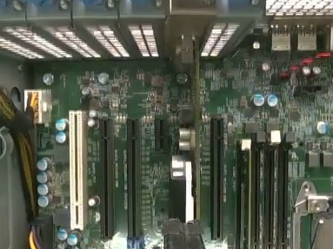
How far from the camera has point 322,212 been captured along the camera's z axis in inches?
9.93

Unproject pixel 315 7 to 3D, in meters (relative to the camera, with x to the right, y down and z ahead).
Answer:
(0.088, -0.069, 0.201)

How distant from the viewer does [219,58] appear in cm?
25.3

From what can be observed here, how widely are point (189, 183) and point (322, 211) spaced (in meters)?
0.130

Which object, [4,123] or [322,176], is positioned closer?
[4,123]

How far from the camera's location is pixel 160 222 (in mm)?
257

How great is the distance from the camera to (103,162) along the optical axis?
0.252 metres

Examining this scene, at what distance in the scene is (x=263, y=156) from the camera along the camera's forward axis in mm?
252

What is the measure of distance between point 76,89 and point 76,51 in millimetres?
42

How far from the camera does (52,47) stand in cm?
20.5

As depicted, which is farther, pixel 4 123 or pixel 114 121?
pixel 114 121

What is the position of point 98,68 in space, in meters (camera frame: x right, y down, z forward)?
(-0.051, -0.042, 0.256)

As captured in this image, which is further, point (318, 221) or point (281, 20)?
point (318, 221)

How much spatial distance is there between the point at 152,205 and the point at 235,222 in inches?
2.49

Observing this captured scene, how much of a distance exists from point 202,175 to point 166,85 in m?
0.072

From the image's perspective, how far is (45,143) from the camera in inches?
10.14

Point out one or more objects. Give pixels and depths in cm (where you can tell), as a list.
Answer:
- motherboard (146, 131): 25.6 cm
- gpu (191, 166)

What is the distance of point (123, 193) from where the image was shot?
0.257m
